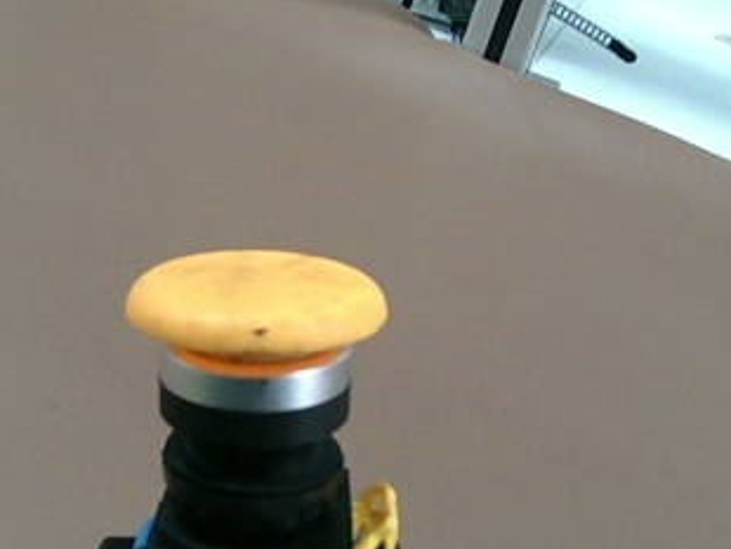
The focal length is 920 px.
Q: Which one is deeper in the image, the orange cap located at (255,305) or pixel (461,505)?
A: Pixel (461,505)
